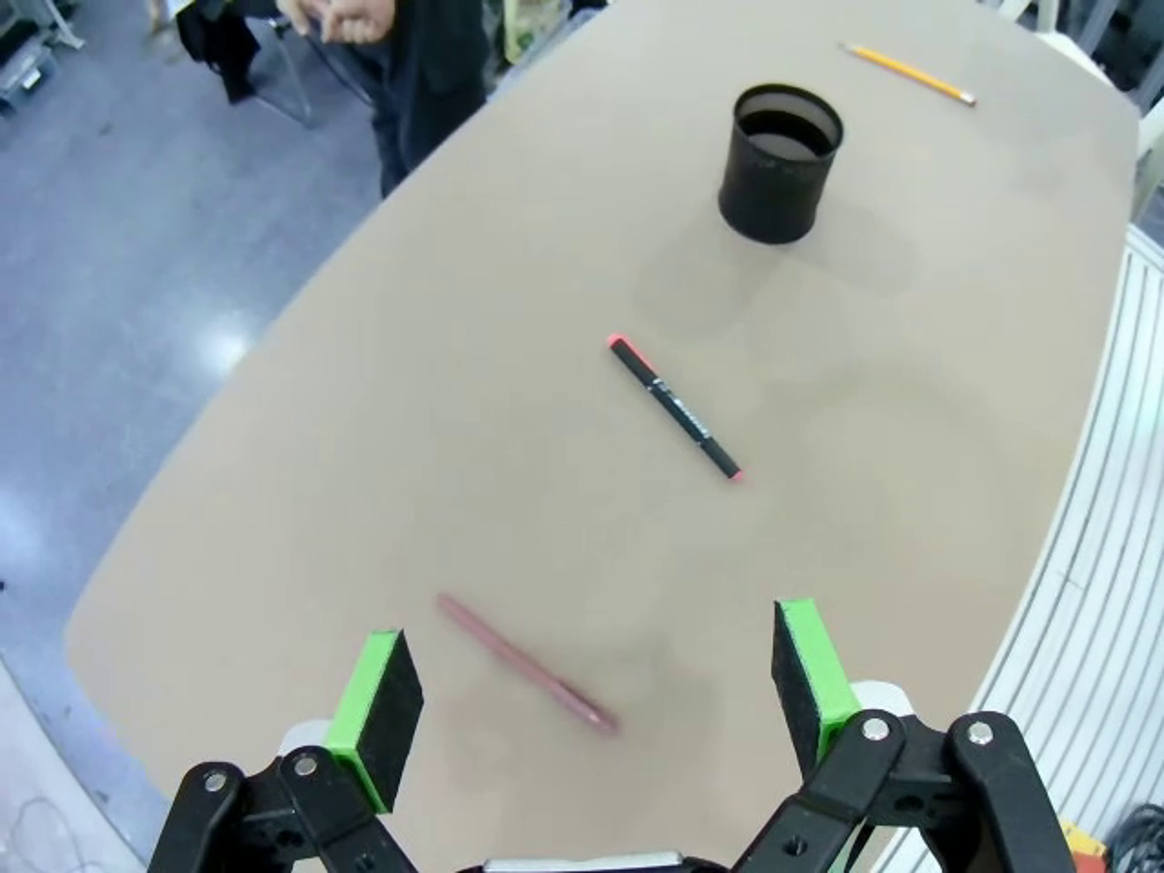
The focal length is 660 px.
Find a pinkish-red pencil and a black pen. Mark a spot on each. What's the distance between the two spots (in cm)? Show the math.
Pinkish-red pencil: at (559, 690), depth ≈ 40.1 cm
Black pen: at (615, 341), depth ≈ 47.0 cm
Offset in the image plane ≈ 23.4 cm
Depth offset = 47.0 - 40.1 = 6.9 cm
Total distance = √(offset in the image plane² + depth offset²) = √(23.4² + 6.9²) = 24.4 cm
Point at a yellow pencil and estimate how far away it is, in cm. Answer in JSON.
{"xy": [906, 71], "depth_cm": 55.7}
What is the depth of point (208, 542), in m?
0.45
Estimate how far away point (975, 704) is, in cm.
49.5
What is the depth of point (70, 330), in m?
1.70
